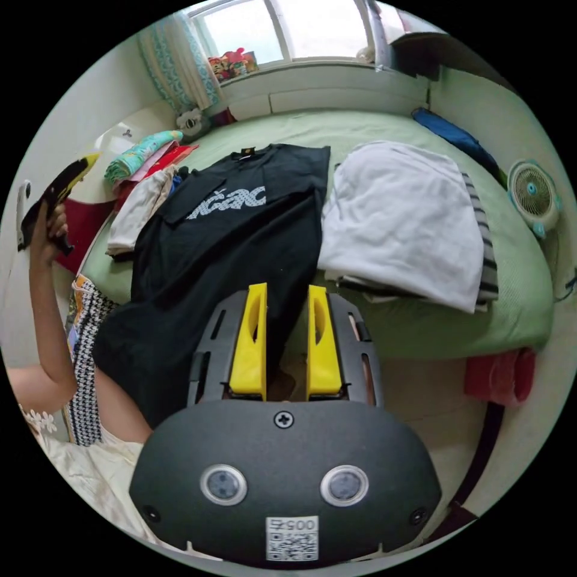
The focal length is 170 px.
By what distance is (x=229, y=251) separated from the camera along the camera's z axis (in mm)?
301

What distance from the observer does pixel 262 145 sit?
52.7 centimetres

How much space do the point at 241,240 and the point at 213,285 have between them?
101 millimetres

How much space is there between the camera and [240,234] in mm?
309

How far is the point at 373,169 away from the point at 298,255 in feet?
0.686

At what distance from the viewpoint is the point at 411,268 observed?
0.545 feet

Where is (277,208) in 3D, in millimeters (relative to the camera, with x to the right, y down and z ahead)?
(-27, -165, 312)

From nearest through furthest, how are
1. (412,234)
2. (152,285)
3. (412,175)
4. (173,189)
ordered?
(412,234) < (412,175) < (152,285) < (173,189)

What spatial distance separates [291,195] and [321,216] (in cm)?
9.6

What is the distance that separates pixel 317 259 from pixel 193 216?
1.286 feet

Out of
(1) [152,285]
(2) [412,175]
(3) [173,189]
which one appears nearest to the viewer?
(2) [412,175]

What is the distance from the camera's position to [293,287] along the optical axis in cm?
23.9

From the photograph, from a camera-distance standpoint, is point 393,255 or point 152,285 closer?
point 393,255

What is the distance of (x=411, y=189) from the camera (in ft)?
0.612

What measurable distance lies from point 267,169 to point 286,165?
55mm

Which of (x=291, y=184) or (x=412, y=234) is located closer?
(x=412, y=234)

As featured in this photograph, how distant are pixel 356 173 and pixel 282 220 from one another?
16.5 centimetres

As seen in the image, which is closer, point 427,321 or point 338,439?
point 338,439

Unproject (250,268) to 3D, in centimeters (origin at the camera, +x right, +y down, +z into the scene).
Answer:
(-6.6, -3.7, 26.9)

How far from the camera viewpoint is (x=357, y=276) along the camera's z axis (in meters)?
0.188

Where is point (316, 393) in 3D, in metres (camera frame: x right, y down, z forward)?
(0.010, 0.041, 0.060)

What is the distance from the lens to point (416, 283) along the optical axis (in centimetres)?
16.3

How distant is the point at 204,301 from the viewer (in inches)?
11.17
